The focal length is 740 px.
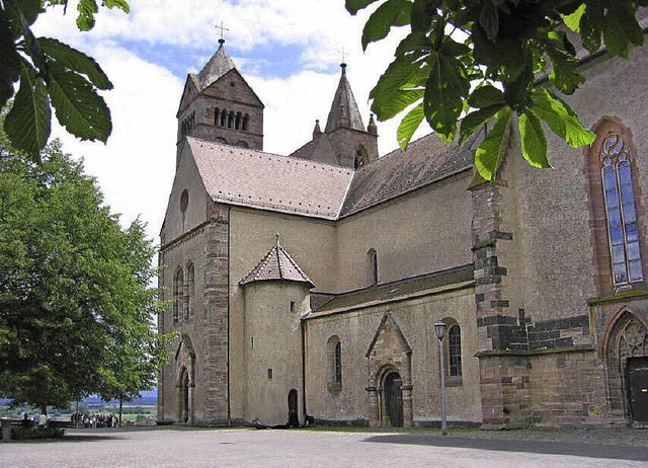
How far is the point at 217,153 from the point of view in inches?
1575

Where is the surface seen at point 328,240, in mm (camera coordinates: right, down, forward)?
(245, 354, 39750)

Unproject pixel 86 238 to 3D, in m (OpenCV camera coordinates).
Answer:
(-9.05, 0.17, 28.16)

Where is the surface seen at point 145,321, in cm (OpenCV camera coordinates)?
(-734, 360, 3033)

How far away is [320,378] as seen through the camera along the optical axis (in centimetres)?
3388

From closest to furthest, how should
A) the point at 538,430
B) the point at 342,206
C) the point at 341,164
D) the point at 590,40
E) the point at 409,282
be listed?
1. the point at 590,40
2. the point at 538,430
3. the point at 409,282
4. the point at 342,206
5. the point at 341,164

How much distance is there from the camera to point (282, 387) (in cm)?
3438

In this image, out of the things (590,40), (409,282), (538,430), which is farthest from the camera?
(409,282)

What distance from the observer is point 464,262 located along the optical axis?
101 ft

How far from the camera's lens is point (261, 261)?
3650 centimetres

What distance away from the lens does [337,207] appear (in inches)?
1608

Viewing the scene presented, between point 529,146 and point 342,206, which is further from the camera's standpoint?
point 342,206

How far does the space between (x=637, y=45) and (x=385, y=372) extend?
2815cm

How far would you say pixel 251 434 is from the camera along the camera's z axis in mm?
28141

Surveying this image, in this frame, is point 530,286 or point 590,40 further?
point 530,286

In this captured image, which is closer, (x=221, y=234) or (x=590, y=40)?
(x=590, y=40)

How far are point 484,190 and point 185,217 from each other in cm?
1910

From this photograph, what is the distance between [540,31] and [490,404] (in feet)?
73.7

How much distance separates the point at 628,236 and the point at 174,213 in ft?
84.7

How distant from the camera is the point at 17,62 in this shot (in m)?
1.83

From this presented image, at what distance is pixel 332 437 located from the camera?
24078 mm

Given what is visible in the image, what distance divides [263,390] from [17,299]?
492 inches

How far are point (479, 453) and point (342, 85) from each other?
46846mm
